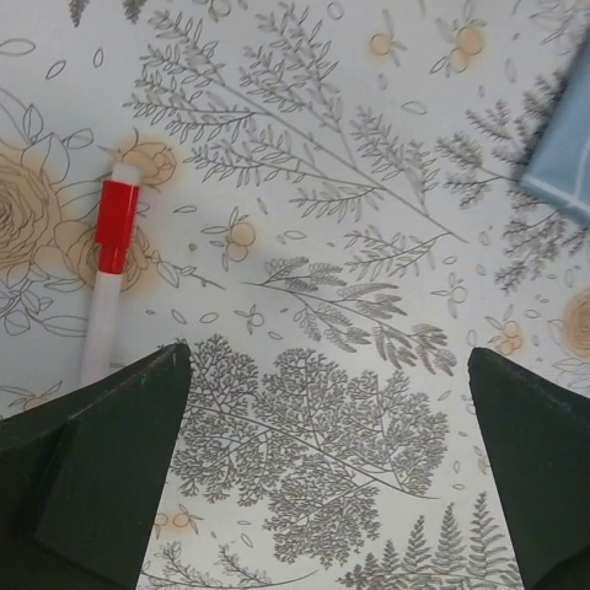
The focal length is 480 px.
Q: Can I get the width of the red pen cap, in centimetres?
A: 1.2 cm
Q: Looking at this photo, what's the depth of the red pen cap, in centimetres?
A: 17.0 cm
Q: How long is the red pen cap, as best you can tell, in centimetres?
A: 4.0 cm
